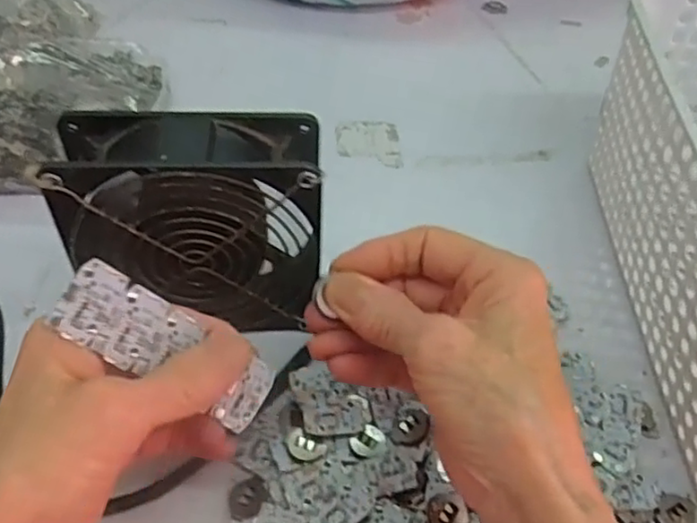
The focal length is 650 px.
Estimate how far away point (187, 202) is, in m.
0.30
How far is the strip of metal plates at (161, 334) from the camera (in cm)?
25.2
